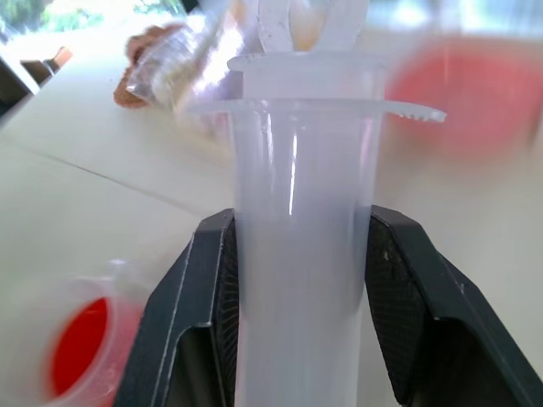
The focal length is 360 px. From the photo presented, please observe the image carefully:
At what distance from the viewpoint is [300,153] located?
0.250 feet

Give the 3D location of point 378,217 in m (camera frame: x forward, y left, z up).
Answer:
(0.081, -0.024, -0.003)

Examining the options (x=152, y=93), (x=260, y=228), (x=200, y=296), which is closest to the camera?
(x=200, y=296)

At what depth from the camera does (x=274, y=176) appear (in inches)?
3.11

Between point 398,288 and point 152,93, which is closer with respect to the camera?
point 398,288

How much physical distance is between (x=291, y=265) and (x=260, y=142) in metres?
0.029

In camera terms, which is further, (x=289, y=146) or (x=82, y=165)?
(x=82, y=165)

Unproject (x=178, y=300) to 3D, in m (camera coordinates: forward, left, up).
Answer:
(0.061, 0.016, -0.016)

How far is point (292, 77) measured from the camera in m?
0.077

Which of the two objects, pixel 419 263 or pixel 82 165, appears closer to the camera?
pixel 419 263

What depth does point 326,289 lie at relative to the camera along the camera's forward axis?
0.084 meters

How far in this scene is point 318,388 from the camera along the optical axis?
3.57 inches

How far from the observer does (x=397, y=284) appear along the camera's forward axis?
0.069m

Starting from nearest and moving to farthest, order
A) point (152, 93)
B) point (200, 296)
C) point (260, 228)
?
point (200, 296), point (260, 228), point (152, 93)

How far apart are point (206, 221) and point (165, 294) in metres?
0.024

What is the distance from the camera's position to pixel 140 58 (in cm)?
52.5

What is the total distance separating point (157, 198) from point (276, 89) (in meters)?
0.399

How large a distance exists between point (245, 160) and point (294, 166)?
1.2cm

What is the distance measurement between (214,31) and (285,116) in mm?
493

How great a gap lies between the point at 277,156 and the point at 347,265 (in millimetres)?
30

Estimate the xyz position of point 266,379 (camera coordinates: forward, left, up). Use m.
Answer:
(0.091, 0.001, -0.044)

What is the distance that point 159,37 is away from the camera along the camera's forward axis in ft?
1.768

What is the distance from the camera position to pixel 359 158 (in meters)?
0.079
